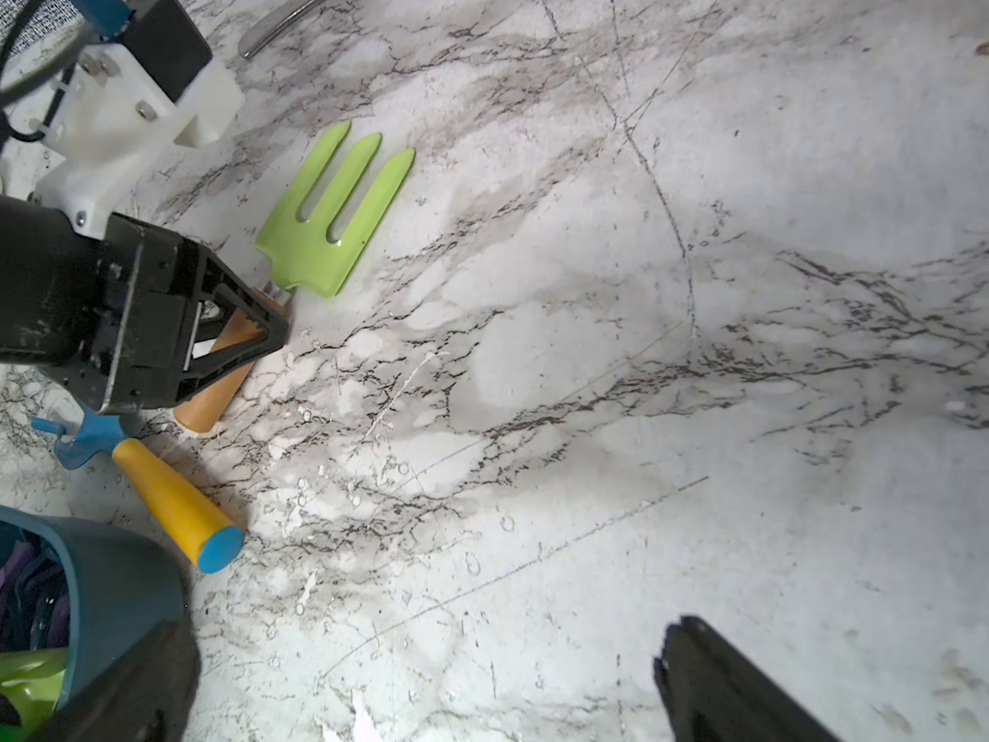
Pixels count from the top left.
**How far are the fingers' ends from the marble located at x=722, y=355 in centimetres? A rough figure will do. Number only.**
15

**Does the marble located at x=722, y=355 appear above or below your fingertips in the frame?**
above

